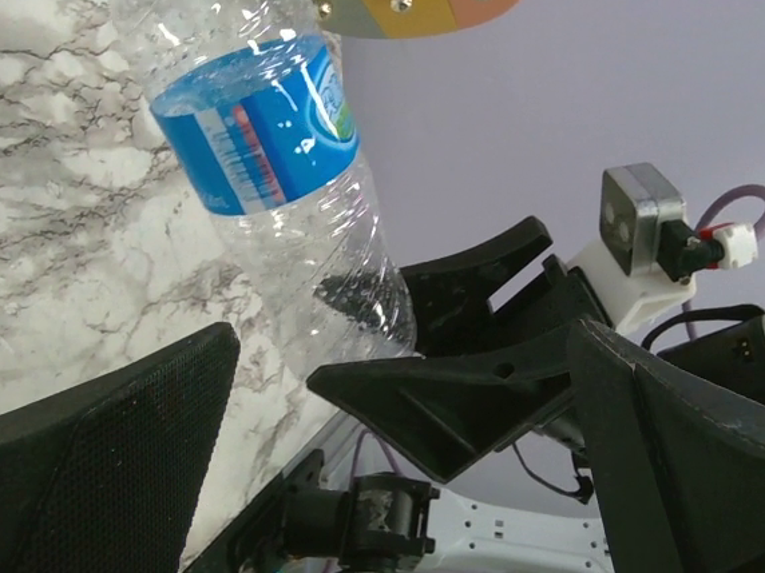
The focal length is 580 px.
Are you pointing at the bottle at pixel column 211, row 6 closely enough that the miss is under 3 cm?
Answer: No.
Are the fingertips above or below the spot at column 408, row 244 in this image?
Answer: Below.
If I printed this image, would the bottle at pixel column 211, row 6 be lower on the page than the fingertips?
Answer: No.
